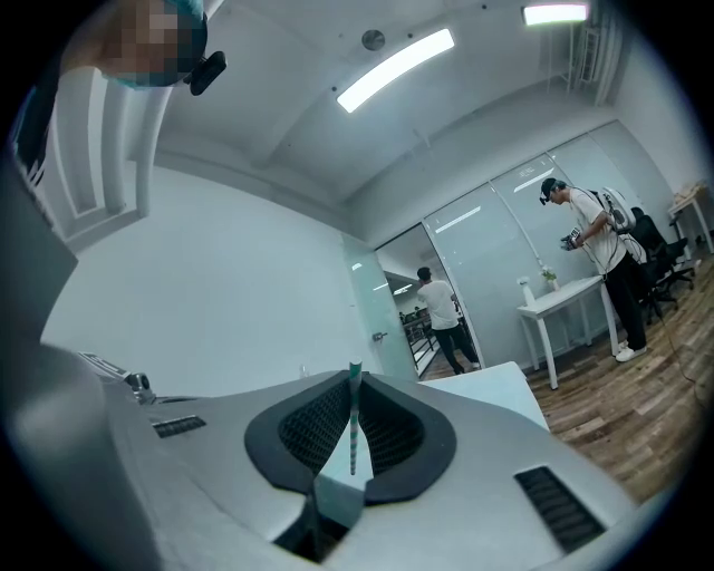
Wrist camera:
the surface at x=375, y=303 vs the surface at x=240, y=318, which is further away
the surface at x=375, y=303
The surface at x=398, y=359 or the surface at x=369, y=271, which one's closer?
the surface at x=398, y=359
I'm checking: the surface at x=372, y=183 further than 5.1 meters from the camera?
no
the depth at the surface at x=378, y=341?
1.72 meters
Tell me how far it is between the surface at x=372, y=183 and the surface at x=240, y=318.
2.98 meters
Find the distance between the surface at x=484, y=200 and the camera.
1.77 meters
